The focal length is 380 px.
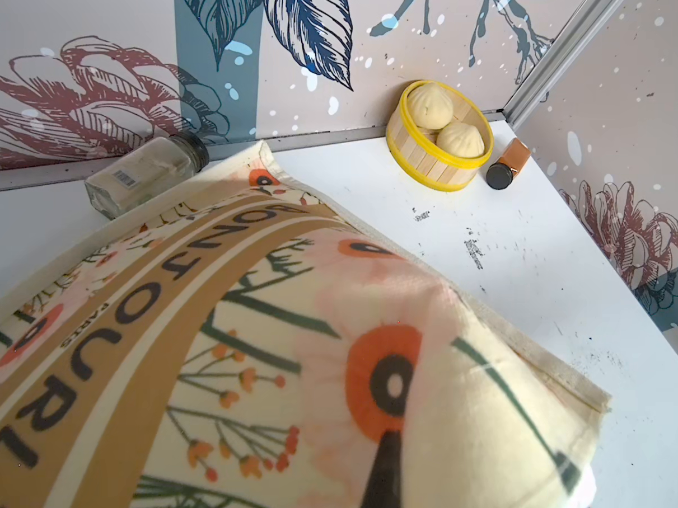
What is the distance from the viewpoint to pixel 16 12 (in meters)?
0.328

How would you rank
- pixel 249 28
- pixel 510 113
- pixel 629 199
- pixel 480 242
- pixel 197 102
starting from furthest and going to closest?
pixel 510 113
pixel 629 199
pixel 480 242
pixel 197 102
pixel 249 28

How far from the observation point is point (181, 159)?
16.25 inches

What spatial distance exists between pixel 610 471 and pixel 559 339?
6.17 inches

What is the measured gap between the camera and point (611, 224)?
669 millimetres

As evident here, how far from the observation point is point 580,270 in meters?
0.584

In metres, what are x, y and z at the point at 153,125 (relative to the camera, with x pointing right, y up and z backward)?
(-0.202, 0.137, -0.457)

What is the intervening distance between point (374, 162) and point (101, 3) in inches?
13.09

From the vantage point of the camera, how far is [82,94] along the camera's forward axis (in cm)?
40.0

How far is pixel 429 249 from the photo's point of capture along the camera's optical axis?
504 millimetres

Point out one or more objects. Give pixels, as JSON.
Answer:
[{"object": "clear glass bottle", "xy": [145, 173]}]

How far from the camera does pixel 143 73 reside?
1.335 feet

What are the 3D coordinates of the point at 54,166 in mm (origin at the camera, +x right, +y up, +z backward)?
(-285, 86, -437)

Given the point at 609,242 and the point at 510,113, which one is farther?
the point at 510,113

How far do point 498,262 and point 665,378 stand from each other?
32.7 cm

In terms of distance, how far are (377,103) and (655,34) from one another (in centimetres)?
47.3

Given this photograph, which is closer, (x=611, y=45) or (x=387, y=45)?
(x=387, y=45)

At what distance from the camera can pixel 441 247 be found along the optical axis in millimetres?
512
